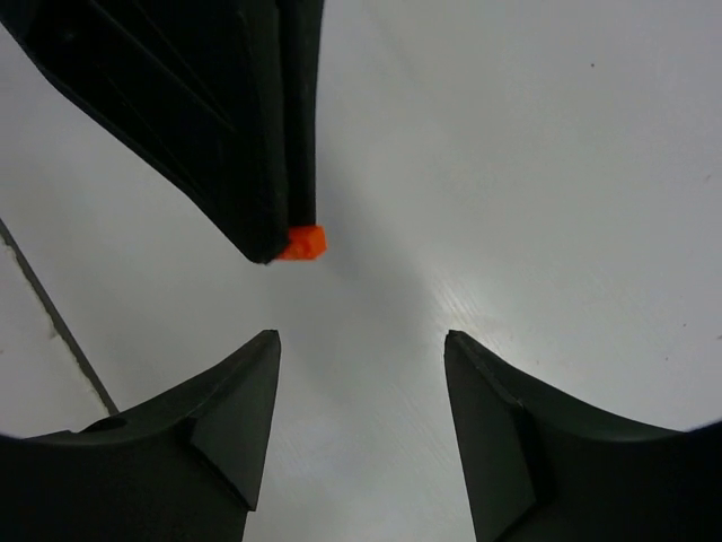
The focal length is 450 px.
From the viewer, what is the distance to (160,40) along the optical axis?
4.34 inches

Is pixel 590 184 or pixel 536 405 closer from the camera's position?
pixel 536 405

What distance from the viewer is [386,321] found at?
0.396 metres

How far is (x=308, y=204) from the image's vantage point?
13.7cm

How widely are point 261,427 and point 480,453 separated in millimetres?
59

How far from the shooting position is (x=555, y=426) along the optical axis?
71 millimetres

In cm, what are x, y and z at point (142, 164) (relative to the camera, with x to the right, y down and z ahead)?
(-21.8, -10.8, 42.4)

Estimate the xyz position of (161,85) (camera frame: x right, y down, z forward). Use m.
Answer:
(-0.055, -0.050, 0.116)

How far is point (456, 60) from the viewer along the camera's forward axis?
1.316 feet

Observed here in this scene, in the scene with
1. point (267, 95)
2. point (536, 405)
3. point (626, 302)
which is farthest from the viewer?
point (626, 302)

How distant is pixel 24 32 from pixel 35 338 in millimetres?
409

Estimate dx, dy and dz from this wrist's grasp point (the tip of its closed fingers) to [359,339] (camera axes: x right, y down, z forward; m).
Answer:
(-0.006, 0.034, 0.248)

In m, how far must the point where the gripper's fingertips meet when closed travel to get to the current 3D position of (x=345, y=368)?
0.256

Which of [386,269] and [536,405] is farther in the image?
[386,269]

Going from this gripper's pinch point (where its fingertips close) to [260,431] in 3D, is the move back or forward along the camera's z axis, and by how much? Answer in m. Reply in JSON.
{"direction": "back", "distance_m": 0.027}

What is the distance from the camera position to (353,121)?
16.01 inches

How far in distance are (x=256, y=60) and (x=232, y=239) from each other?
0.164 ft

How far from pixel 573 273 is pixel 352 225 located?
0.650 ft

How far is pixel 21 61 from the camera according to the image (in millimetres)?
440

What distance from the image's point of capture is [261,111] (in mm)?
112

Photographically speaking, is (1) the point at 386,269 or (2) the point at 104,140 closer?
(1) the point at 386,269

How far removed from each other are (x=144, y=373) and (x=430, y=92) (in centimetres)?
37.1

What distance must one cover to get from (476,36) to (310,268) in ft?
0.849

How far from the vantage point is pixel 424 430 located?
0.388 m

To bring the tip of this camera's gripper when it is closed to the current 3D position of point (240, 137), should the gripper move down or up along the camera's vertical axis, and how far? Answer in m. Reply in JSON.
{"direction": "up", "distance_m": 0.058}

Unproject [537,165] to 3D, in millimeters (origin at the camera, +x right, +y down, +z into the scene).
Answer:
(149, -98, 390)

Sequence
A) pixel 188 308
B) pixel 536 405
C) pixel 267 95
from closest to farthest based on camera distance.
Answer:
pixel 536 405 < pixel 267 95 < pixel 188 308
